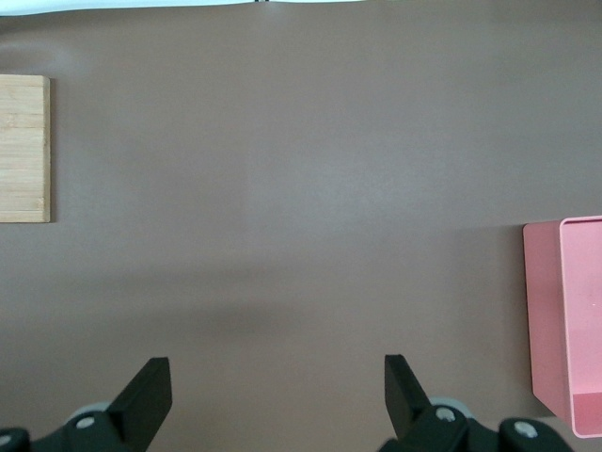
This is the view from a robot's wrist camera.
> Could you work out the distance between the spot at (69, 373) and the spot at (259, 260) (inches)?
14.7 in
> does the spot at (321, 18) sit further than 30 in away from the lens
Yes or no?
no
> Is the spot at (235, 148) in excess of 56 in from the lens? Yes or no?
no
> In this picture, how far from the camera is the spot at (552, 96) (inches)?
24.2 in
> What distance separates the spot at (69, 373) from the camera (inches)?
23.9 in
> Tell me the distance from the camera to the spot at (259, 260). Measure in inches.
24.0 in
